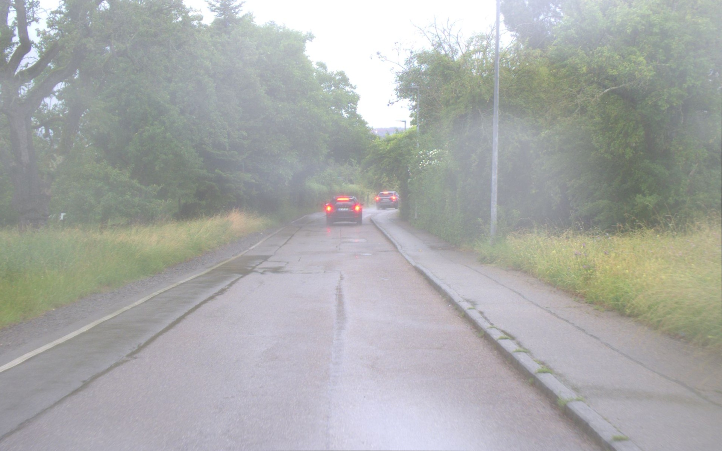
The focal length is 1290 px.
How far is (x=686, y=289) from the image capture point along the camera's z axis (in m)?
12.4

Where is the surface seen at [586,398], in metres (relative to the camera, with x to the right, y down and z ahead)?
(1.68, 1.30, 9.51)

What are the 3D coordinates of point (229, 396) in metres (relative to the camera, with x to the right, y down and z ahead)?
(-1.04, 1.41, 10.44)

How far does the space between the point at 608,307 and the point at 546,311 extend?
79 centimetres

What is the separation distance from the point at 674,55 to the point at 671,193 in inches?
132

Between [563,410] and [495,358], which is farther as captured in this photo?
[495,358]

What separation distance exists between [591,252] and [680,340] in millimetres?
8538

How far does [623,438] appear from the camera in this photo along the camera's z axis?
25.7ft

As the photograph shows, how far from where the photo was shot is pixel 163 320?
16768 millimetres

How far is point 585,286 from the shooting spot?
61.6ft

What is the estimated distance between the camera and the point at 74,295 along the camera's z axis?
19.6 m

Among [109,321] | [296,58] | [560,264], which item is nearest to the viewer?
[109,321]

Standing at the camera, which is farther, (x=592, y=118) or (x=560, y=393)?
(x=592, y=118)

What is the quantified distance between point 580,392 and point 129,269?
54.7ft

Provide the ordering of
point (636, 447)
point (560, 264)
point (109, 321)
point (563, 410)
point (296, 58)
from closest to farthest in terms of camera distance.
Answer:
point (636, 447)
point (563, 410)
point (109, 321)
point (560, 264)
point (296, 58)

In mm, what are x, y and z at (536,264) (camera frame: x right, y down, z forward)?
(3312, 810, 24076)

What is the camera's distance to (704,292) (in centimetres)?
1087

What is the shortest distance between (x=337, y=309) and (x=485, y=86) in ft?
59.8

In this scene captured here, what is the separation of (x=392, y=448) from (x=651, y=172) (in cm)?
2004

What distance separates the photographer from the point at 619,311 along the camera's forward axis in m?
16.1

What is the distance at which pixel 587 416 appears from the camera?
28.5 ft

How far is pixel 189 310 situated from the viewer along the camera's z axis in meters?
18.2

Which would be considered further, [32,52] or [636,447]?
[32,52]
